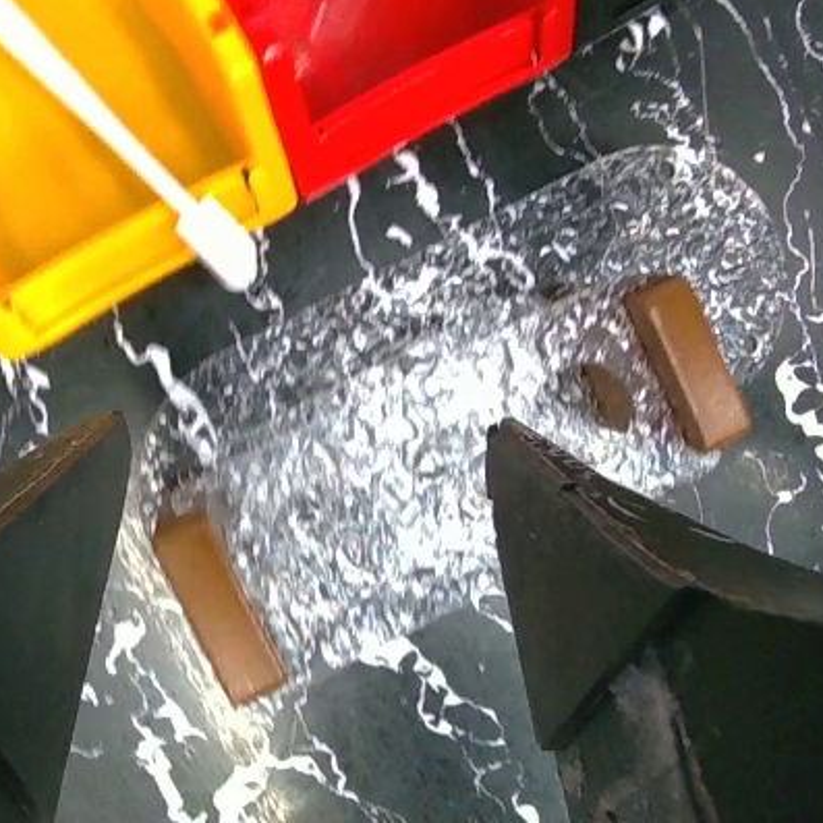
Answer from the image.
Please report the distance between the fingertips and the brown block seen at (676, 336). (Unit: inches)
~6.4 inches.
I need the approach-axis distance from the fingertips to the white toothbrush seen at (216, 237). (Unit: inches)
~4.5 inches.
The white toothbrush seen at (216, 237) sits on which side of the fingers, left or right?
Left.
